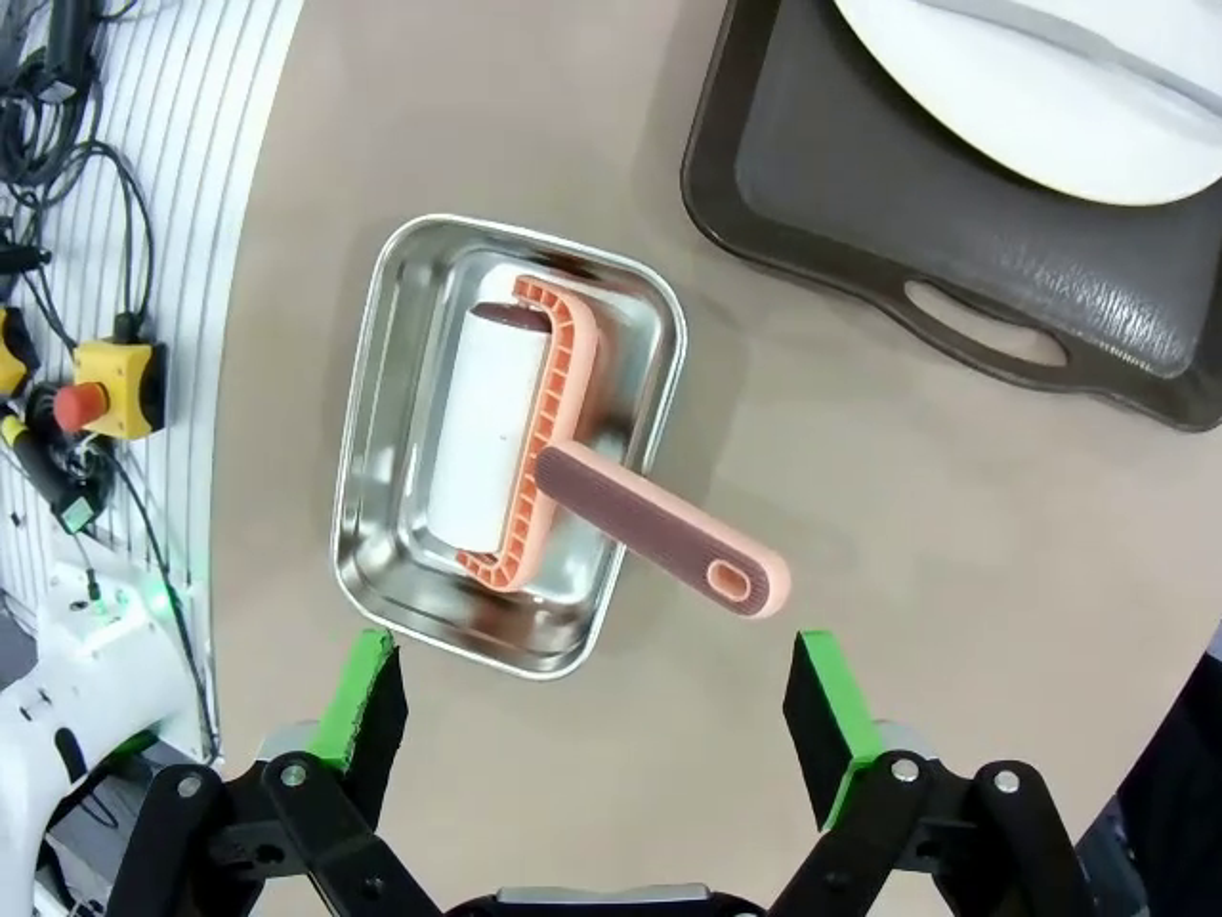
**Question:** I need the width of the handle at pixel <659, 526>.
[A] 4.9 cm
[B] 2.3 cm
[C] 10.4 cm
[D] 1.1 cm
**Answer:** [B]

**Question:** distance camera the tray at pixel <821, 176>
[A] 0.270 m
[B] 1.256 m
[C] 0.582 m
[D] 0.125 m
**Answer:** [A]

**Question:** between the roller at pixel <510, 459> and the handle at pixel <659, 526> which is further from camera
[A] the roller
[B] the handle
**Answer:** [A]

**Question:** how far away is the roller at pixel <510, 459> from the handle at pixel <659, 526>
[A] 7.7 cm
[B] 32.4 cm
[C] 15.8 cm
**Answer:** [A]

